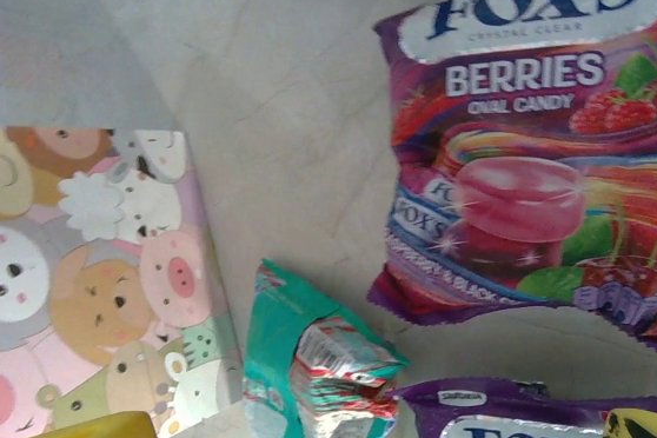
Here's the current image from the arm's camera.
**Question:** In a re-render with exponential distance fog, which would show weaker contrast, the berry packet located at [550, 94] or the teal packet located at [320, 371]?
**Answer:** the teal packet

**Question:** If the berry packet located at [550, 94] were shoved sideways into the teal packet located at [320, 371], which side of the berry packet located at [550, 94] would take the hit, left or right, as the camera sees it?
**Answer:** left

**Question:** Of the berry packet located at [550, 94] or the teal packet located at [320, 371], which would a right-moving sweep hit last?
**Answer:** the berry packet

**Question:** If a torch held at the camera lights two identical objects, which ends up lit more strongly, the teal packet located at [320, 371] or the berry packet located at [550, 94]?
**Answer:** the berry packet

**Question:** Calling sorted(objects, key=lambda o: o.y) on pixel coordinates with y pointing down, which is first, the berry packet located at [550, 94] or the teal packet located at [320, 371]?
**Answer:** the berry packet

